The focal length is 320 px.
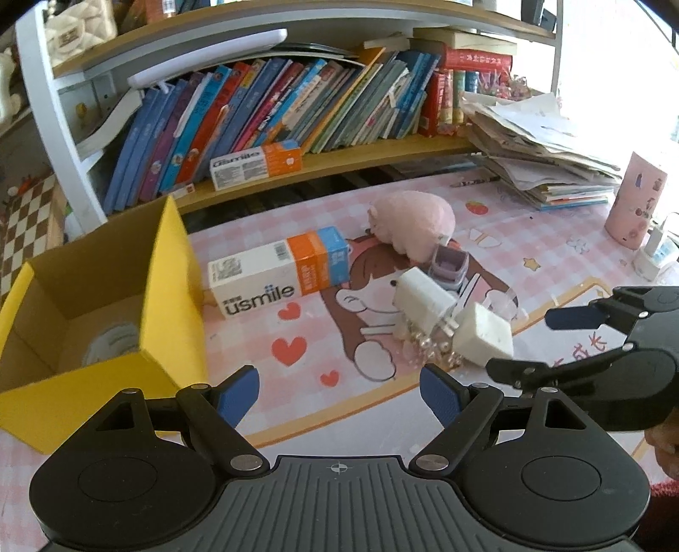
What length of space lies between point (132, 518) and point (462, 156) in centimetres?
75.0

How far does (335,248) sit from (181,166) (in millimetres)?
345

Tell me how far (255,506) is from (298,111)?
22.06 inches

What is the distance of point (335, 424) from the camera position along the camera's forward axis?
0.249m

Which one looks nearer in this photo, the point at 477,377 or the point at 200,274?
the point at 477,377

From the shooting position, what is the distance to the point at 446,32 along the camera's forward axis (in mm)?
445

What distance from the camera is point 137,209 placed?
0.294 metres

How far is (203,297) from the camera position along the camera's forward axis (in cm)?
35.8

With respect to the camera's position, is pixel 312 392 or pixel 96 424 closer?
pixel 96 424

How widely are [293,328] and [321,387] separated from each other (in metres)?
0.075

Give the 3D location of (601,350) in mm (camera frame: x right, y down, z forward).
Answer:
(299, 65, 269)

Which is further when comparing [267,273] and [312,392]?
[267,273]

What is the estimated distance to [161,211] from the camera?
1.008ft

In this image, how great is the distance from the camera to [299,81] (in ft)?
1.421

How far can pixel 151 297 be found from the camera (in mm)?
198

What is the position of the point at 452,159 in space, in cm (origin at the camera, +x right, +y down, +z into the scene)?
(24.8, -29.7, 62.9)

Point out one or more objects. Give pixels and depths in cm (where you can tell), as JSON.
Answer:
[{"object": "purple toy car", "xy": [450, 266], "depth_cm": 32.5}, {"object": "bookshelf", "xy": [297, 106], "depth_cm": 47.2}, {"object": "pink cup", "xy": [635, 202]}, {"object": "yellow cardboard box", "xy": [170, 297], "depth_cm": 23.9}, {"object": "usmile carton", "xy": [276, 272], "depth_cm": 31.5}, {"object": "pink plush", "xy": [414, 223], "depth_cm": 33.5}]

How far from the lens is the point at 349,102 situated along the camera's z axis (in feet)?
1.621
